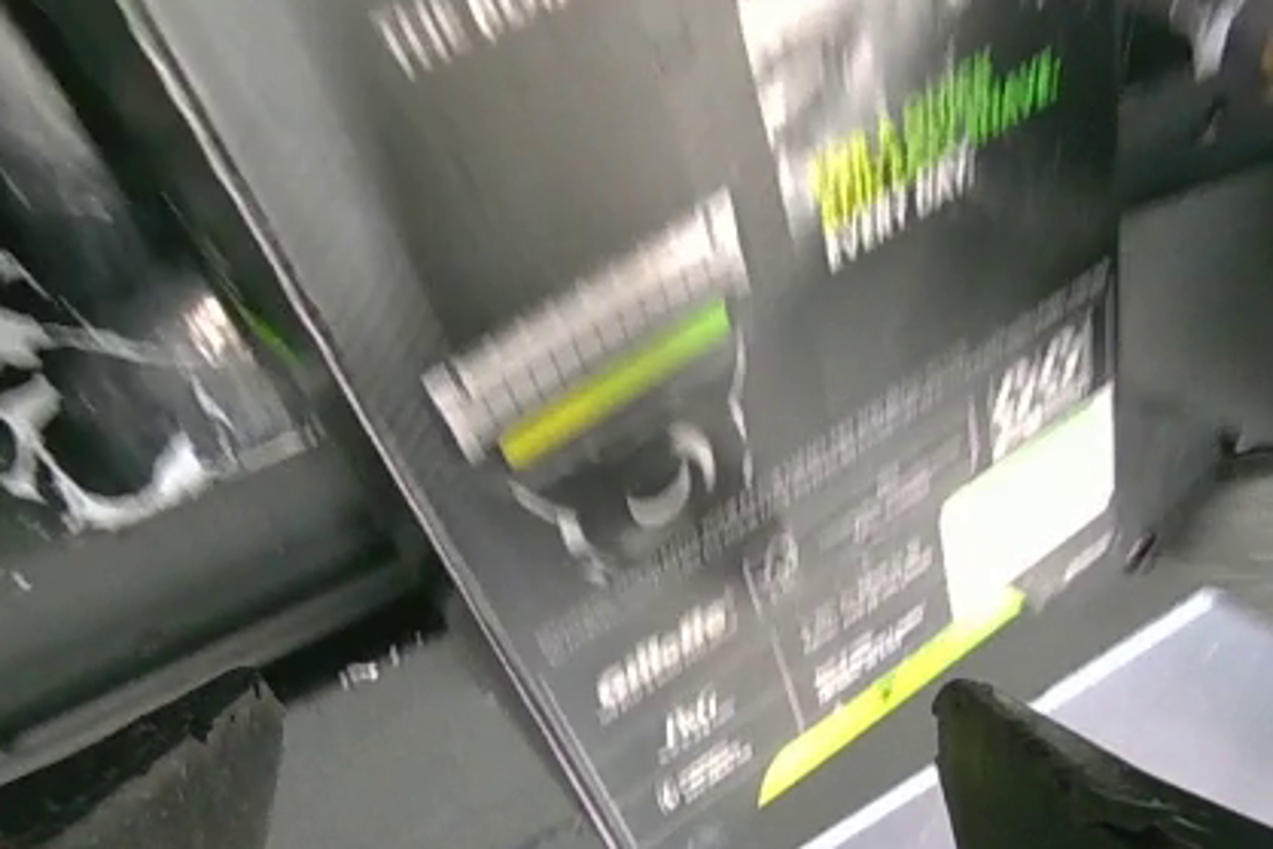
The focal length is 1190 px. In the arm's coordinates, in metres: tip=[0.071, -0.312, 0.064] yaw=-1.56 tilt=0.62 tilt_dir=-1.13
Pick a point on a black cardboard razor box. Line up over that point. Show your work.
Black cardboard razor box: at (665, 150)
Where the gripper would land: (610, 702)
Offset right in the picture ≈ 0.006 m
Offset up in the picture ≈ 0.068 m
Picture right, in the arm's axes = (cos(yaw), sin(yaw)) = (cos(-1.56), sin(-1.56)) = (0.011, -1.000)
Picture up, in the arm's axes = (-sin(yaw), cos(yaw)) = (1.000, 0.011)
Move = offset right × picture right + offset up × picture up = 0.006 × (0.011, -1.000) + 0.068 × (1.000, 0.011) = (0.068, -0.005) m
Goal = tip + move = (0.071, -0.312) + (0.068, -0.005) = (0.139, -0.317) m
Distance to move = √(0.068² + (-0.005)²) = 0.068 m
Lined up to begin with (within 0.02 m)? 0.068 ≥ 0.02, so no
